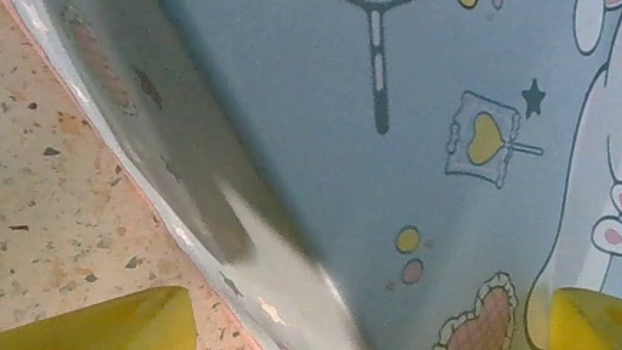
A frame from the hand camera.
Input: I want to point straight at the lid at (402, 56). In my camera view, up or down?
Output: Nudge it up.
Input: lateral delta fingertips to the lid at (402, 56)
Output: Around 4 millimetres right.
